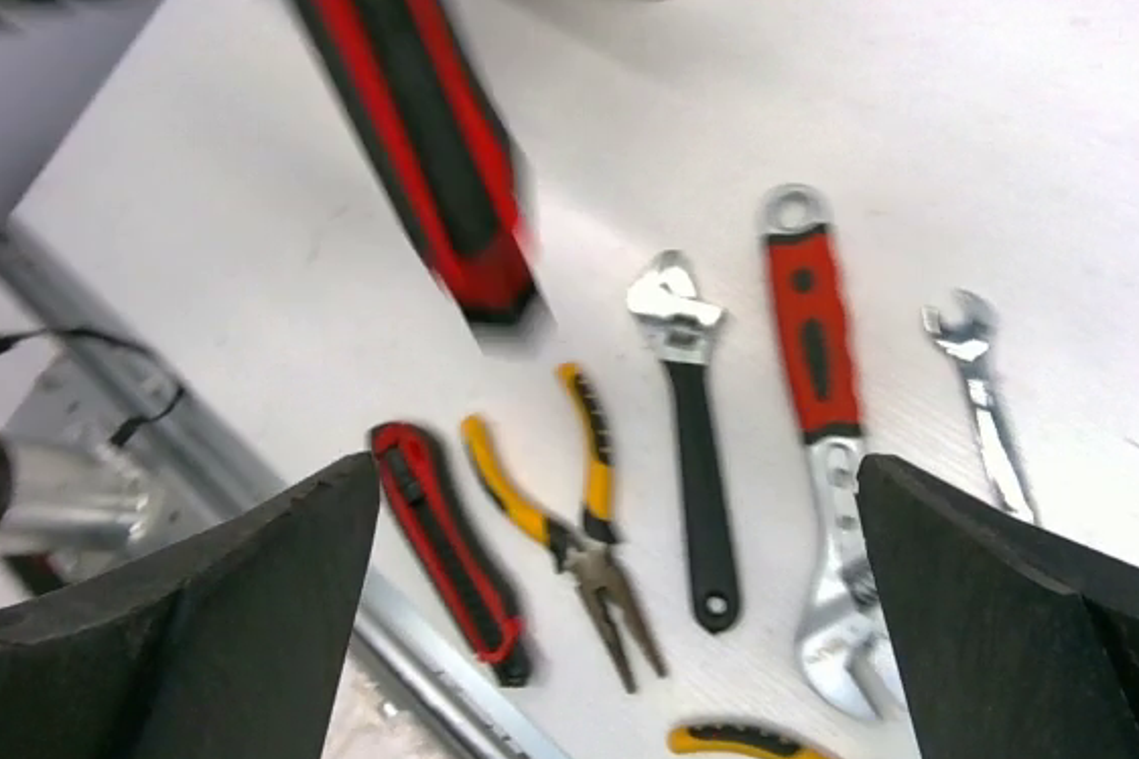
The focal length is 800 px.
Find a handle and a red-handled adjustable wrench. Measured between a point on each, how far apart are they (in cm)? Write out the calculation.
Handle: pixel (711, 571), depth ≈ 37.7 cm
Red-handled adjustable wrench: pixel (843, 642), depth ≈ 34.5 cm
Difference across the image ≈ 5.9 cm
Depth difference = 37.7 - 34.5 = 3.2 cm
Total distance = sqrt(difference across the image^2 + depth difference^2) = sqrt(5.9^2 + 3.2^2) = 6.7 cm
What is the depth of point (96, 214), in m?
0.566
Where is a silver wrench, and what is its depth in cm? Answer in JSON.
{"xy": [969, 337], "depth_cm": 37.1}
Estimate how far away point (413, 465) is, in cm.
42.5
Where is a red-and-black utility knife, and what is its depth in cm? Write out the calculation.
Position in the image: (478, 595)
Edges: (388, 423), (519, 684)
Size in pixels = sqrt((519 - 388)^2 + (684 - 423)^2) = 292 px
Actual size ≈ 15.3 cm
Depth = focal length * actual size / size in pixels = 800 * 15.3 / 292 = 41.9 cm
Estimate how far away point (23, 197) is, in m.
0.596
